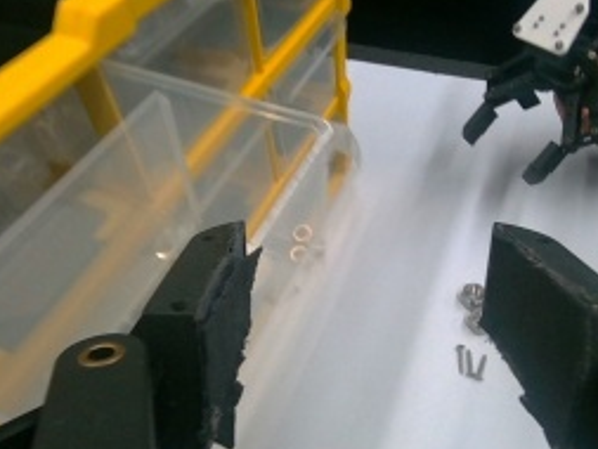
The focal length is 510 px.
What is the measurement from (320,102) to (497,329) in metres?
0.365

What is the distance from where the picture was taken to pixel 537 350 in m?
0.081

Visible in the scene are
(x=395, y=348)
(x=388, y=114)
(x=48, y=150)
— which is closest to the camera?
(x=48, y=150)

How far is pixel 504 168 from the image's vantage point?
561 millimetres

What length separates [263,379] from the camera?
424 mm

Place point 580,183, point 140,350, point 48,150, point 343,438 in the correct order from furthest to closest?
1. point 580,183
2. point 343,438
3. point 48,150
4. point 140,350

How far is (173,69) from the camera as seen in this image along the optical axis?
0.251 meters

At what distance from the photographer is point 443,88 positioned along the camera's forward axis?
0.668 m

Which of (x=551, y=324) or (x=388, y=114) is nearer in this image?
(x=551, y=324)

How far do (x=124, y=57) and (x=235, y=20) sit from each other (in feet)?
0.334

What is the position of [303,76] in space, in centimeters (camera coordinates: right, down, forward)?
(0.4, -10.5, 36.7)

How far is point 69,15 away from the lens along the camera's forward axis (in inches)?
7.20

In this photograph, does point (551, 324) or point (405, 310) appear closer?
point (551, 324)

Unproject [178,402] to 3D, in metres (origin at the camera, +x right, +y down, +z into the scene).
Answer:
(-0.018, 0.026, 0.076)

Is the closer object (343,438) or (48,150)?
(48,150)

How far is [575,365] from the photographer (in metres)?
0.071

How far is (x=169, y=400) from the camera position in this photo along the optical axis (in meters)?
0.076

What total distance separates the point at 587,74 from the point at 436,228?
7.56 inches

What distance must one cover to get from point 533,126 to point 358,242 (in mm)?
276

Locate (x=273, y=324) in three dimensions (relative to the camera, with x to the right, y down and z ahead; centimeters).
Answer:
(-2.3, 8.9, 45.8)

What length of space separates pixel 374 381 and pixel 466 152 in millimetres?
302

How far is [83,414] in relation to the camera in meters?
0.058

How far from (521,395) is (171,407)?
38.9 centimetres
